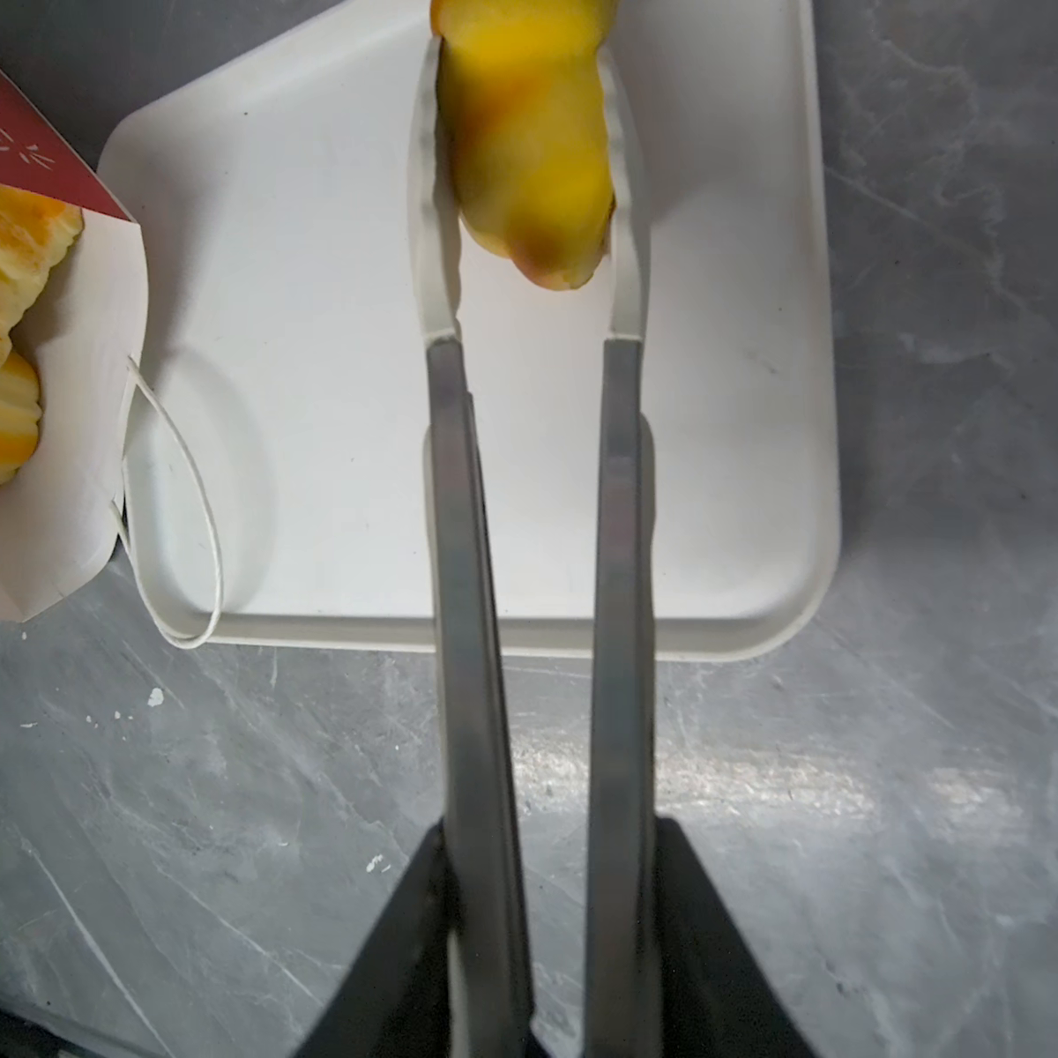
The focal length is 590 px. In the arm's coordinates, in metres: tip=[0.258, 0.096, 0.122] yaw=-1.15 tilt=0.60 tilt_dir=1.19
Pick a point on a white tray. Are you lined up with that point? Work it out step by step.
White tray: at (255, 170)
Where the gripper would land if lowered vertically: (542, 850)
Gap right in the picture: about -0.180 m
Gap up in the picture: about 0.177 m
Picture right, in the arm's axes = (cos(yaw), sin(yaw)) = (cos(-1.15), sin(-1.15)) = (0.408, -0.913)
Picture up, in the arm's axes = (-sin(yaw), cos(yaw)) = (0.913, 0.408)
Move = gap right * picture right + gap up * picture up = -0.180 * (0.408, -0.913) + 0.177 * (0.913, 0.408) = (0.088, 0.237) m
New position = tip + move = (0.258, 0.096) + (0.088, 0.237) = (0.346, 0.333) m
Distance to move = sqrt(0.088^2 + 0.237^2) = 0.253 m
Lined up (within 0.02 m)? 0.253 >= 0.02, so no
